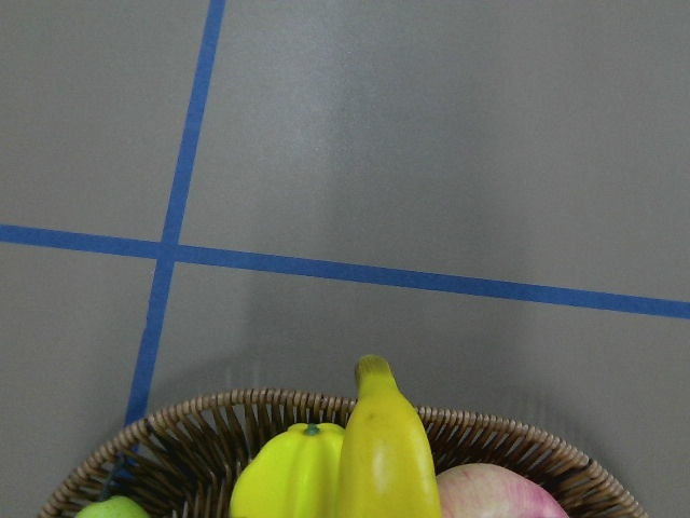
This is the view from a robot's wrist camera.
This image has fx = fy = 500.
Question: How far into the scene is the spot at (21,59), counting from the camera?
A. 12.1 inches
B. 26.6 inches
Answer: A.

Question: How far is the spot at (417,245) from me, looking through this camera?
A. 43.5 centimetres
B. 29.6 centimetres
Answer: B.

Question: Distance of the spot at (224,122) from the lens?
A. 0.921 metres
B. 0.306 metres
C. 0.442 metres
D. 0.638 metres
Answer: B.

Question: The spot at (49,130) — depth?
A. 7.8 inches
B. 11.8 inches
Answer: B.

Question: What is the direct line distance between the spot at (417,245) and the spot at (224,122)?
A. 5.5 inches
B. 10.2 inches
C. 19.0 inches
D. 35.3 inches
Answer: A.

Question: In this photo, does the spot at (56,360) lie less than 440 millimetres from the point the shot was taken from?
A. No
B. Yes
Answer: B.

